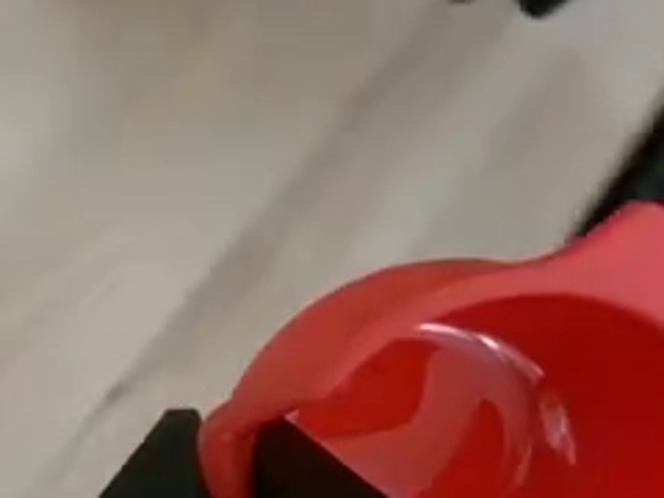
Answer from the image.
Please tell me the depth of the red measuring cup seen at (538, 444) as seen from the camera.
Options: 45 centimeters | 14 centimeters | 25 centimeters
14 centimeters

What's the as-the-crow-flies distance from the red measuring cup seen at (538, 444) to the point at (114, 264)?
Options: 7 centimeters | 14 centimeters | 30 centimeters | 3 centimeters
14 centimeters

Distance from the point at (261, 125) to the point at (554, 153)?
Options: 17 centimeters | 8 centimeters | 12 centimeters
12 centimeters

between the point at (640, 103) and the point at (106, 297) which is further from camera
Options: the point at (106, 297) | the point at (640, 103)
the point at (640, 103)

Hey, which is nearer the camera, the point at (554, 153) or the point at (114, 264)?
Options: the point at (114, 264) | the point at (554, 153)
the point at (114, 264)

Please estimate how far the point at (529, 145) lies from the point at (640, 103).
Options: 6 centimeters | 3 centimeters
6 centimeters

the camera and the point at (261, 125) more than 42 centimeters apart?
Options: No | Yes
No

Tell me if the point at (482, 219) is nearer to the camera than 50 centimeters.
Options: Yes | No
Yes

